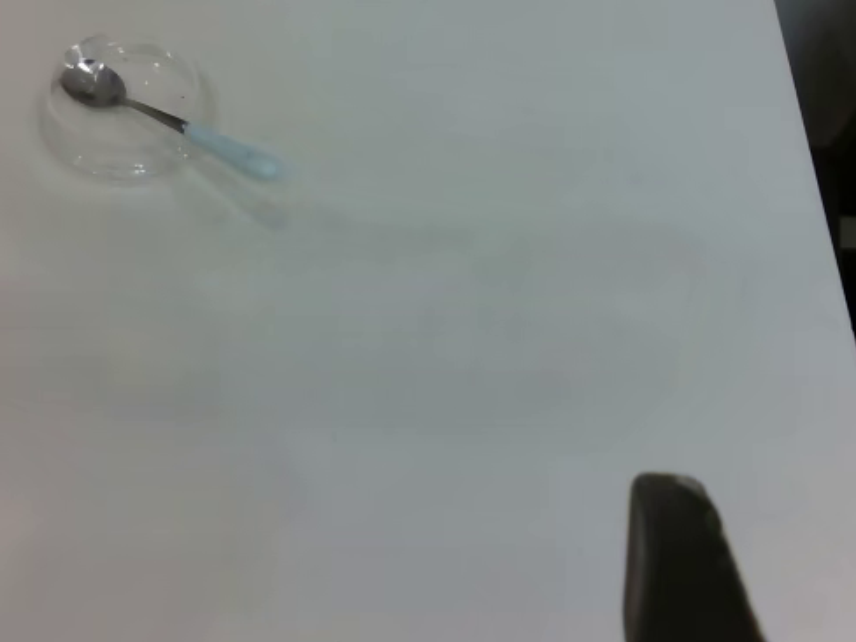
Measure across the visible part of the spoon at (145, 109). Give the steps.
Physical size ≈ 12.5 cm
Endpoints: (64, 69), (277, 175)
Size in pixels = √((277 − 64)² + (175 − 69)²) = 238 px
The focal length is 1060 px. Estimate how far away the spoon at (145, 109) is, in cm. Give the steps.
Depth = focal length × physical size ÷ size in pixels = 1060 × 12.5 ÷ 238 = 55.7 cm
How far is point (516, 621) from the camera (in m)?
0.448
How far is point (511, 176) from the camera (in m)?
0.561
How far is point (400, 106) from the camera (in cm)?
57.7
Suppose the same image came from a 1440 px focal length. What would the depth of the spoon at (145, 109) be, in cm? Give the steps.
Depth = focal length × physical size ÷ size in pixels = 1440 × 12.5 ÷ 238 = 75.6 cm
